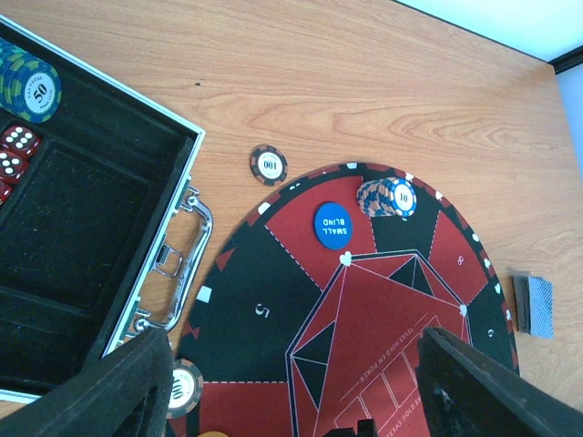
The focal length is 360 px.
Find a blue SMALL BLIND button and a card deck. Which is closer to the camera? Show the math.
Blue SMALL BLIND button: pixel (333, 225), depth: about 36.8 cm
Card deck: pixel (533, 305), depth: about 51.6 cm
Compare the depths: 36.8 < 51.6
Closer: blue SMALL BLIND button
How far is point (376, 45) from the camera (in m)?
0.468
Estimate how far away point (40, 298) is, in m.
0.217
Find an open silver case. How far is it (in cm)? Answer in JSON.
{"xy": [91, 236], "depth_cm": 24.8}
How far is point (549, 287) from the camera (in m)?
0.543
